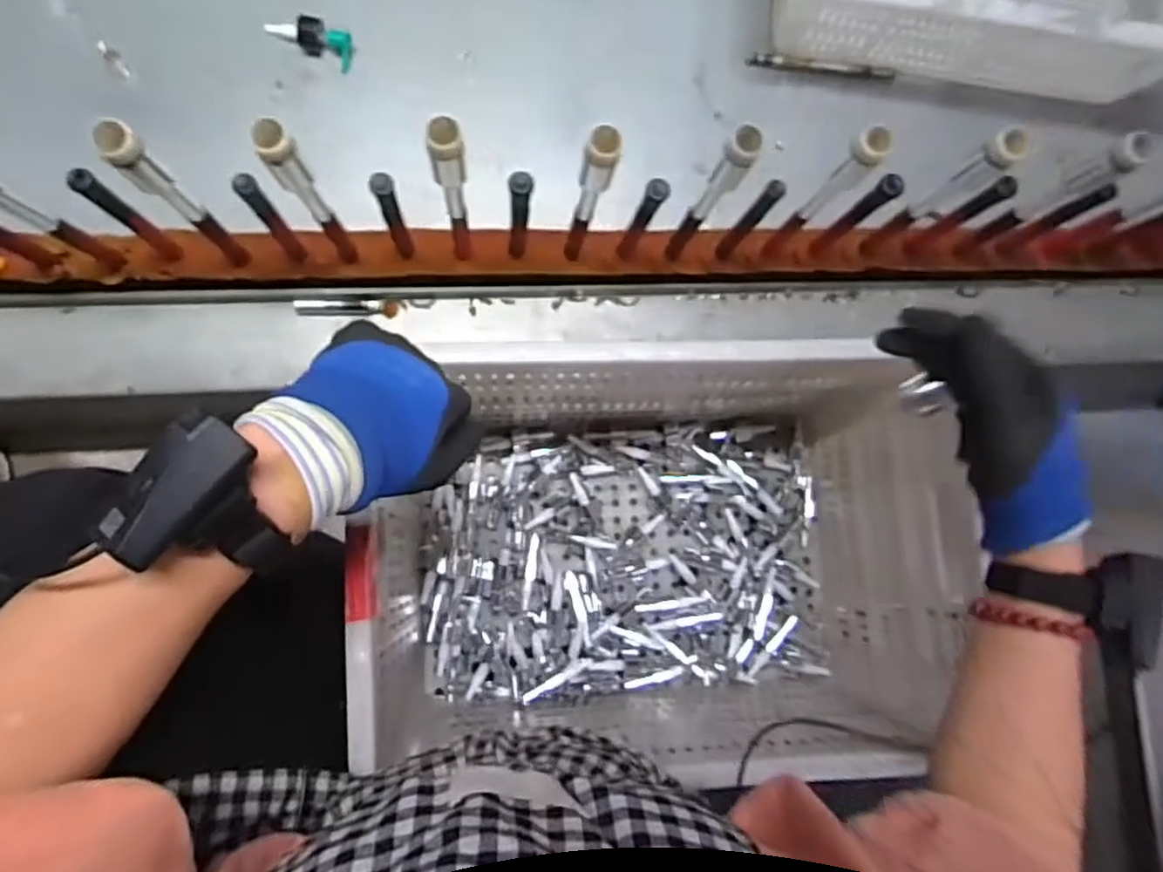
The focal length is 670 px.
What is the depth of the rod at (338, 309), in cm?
66.2
